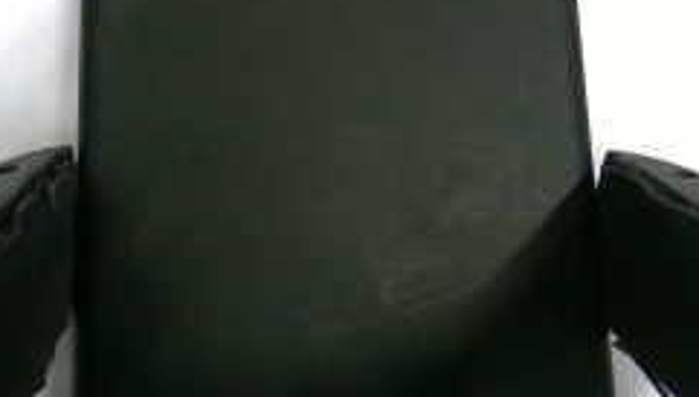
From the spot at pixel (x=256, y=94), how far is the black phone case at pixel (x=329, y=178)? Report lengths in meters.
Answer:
0.016
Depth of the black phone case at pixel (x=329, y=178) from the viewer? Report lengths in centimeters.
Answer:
8.7
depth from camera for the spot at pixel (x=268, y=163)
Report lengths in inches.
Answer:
3.4
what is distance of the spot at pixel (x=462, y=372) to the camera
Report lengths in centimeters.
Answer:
8.9
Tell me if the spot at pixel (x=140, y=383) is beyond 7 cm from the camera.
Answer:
Yes
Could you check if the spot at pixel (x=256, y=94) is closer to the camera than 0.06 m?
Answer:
No
